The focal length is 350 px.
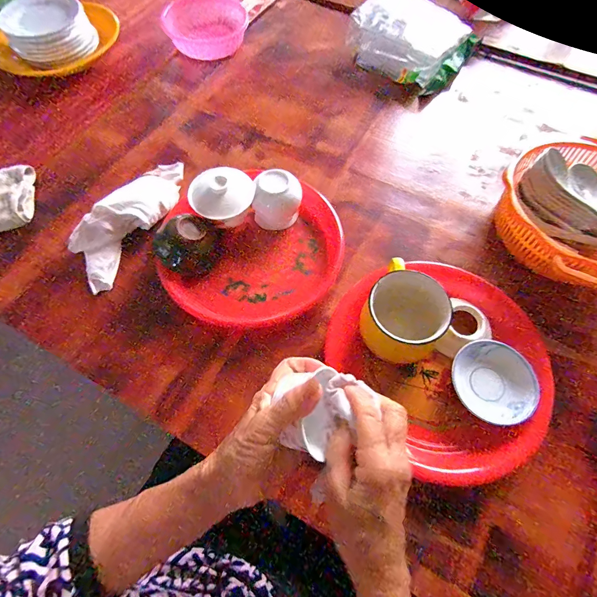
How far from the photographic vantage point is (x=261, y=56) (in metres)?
0.706

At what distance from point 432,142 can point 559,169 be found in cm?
20.6

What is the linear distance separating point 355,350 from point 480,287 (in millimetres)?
189

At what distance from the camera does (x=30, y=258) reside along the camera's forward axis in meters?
0.522

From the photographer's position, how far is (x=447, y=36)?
66.0 centimetres

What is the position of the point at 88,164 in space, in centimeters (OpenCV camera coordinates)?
(-36.3, -23.2, 59.1)

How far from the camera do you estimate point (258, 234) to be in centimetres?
49.6

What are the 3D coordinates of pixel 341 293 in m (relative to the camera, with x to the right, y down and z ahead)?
(0.056, -0.006, 0.456)

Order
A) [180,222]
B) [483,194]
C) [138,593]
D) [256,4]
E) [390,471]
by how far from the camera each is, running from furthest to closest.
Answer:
[256,4]
[483,194]
[180,222]
[138,593]
[390,471]

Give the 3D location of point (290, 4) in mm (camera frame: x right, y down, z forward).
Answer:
(-18, -689, 792)

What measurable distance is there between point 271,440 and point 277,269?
0.886 ft

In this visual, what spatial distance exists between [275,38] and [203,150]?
365 mm

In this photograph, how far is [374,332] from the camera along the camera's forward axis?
43.9 cm

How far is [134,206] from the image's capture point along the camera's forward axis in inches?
19.20

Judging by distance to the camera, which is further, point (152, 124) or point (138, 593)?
point (152, 124)

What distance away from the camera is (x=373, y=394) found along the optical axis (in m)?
0.307

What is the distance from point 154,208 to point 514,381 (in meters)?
0.530

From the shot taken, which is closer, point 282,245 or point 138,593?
point 138,593

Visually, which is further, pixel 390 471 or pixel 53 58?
pixel 53 58

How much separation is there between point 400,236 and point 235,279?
257 mm

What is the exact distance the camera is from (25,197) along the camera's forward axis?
21.05 inches

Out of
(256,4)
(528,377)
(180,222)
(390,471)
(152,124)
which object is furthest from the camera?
(256,4)

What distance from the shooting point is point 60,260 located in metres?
0.508
